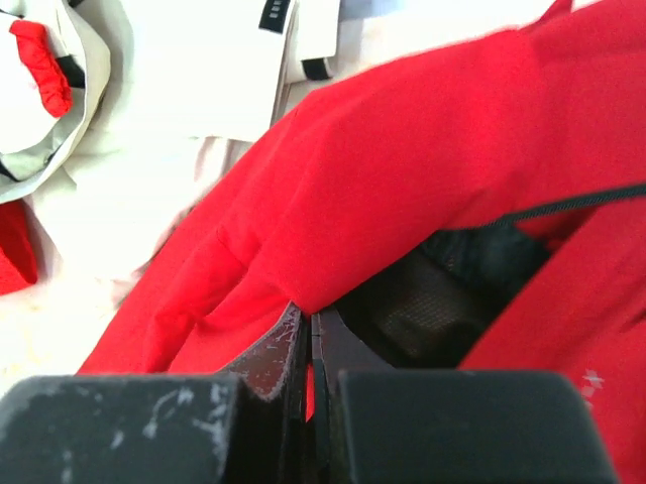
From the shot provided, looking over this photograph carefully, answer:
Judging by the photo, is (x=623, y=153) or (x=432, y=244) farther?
(x=432, y=244)

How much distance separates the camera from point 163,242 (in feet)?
1.136

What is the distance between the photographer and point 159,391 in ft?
0.118

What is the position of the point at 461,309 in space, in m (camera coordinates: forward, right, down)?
(0.225, 0.079, 0.036)

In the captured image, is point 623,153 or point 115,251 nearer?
point 623,153

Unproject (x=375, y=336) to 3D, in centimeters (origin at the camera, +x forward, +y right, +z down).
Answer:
(24.7, 3.3, 5.7)

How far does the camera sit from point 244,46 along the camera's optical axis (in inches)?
12.42

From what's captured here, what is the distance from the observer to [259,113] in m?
0.323

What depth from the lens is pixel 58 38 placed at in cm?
34.1

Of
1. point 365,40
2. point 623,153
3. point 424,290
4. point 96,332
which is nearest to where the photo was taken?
point 623,153

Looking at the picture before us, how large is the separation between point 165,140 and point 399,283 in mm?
250

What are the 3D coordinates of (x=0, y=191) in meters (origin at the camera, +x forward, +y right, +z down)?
(0.398, -0.328, -0.055)

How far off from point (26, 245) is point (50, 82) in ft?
0.657

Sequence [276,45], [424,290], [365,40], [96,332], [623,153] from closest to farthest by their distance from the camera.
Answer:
[623,153], [424,290], [276,45], [365,40], [96,332]

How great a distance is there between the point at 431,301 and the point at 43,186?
43.4 cm

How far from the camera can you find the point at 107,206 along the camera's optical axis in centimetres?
38.7

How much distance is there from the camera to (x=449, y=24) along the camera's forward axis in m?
0.332

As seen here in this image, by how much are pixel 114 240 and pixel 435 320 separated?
305 mm

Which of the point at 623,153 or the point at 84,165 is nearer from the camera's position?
the point at 623,153

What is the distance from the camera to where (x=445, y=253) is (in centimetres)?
23.1

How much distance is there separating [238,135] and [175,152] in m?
0.063

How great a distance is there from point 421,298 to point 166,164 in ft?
0.807

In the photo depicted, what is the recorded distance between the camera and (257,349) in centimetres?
9.3
